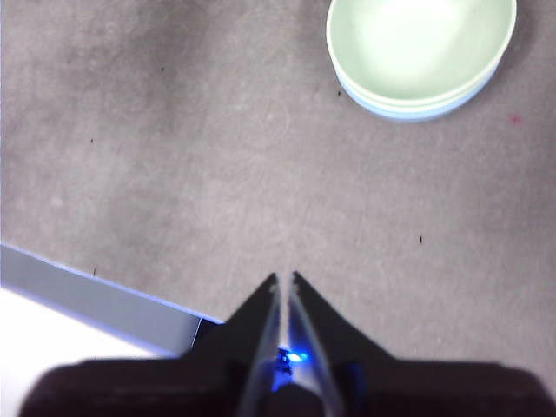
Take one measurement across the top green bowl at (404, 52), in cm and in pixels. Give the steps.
Real size: about 12.3 cm
Edge pixels: (329, 52), (503, 52)
Apparent size = 503 - 329 = 174 px
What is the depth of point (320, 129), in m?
0.40
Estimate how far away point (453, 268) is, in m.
0.34
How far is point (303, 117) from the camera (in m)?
0.40
